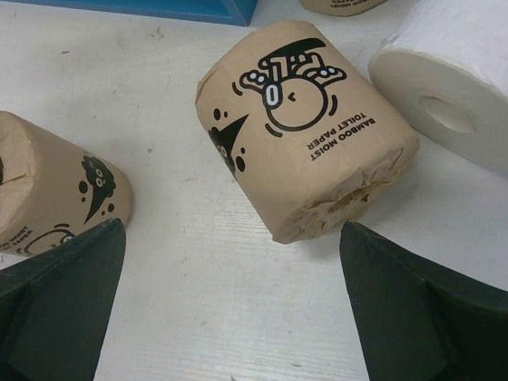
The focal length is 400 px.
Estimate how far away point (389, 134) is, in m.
0.210
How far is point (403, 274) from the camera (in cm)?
9.4
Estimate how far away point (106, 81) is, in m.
0.418
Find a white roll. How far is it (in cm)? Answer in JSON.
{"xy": [497, 67], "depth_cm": 18.0}
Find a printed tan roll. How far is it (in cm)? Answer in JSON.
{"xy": [315, 141], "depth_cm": 21.1}
